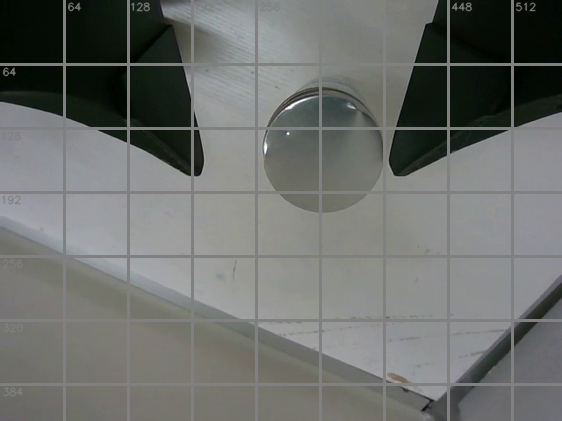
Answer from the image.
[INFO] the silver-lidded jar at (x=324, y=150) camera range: 15.8 cm
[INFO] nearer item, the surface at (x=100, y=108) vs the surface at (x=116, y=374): The surface at (x=100, y=108)
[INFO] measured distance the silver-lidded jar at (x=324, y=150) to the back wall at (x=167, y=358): 32.4 cm
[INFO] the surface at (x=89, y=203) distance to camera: 36.6 cm
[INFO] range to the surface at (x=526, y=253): 32.3 cm
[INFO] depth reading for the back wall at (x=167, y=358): 37.2 cm
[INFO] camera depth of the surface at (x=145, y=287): 41.5 cm
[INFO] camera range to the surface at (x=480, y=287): 34.4 cm
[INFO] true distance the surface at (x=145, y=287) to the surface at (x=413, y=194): 32.6 cm
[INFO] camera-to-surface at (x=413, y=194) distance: 31.5 cm
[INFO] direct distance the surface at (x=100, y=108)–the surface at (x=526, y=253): 37.2 cm
